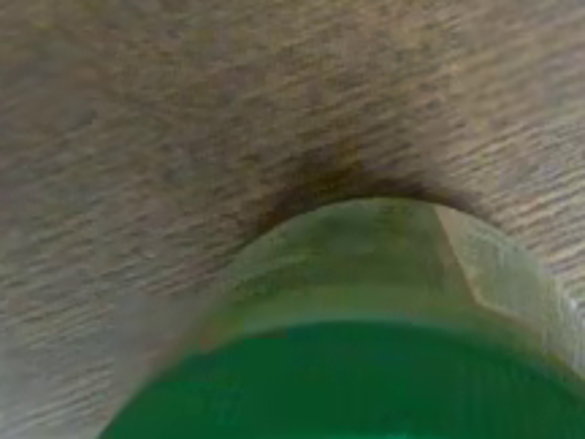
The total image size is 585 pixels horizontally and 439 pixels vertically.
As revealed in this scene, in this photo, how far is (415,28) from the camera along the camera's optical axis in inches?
5.44

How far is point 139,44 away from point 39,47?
0.056 feet

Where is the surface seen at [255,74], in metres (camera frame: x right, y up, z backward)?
(-0.006, 0.024, -0.144)

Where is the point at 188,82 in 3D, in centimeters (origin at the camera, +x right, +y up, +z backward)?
(-1.7, 2.3, -14.6)

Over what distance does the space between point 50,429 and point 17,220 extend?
0.038 metres

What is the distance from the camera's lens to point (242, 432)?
0.075 meters

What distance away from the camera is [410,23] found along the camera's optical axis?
5.44 inches

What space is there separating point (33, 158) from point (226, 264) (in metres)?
0.037

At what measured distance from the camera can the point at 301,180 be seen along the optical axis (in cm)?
14.7

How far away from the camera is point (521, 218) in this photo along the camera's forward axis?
0.468 feet

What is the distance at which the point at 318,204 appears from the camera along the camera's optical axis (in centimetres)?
14.7

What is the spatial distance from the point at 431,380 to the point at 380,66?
73mm

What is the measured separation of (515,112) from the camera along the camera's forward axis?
13.9cm

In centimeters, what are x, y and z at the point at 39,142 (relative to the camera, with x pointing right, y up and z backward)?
(-4.2, 1.3, -15.2)

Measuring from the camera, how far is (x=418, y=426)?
73mm

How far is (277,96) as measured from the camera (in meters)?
0.144
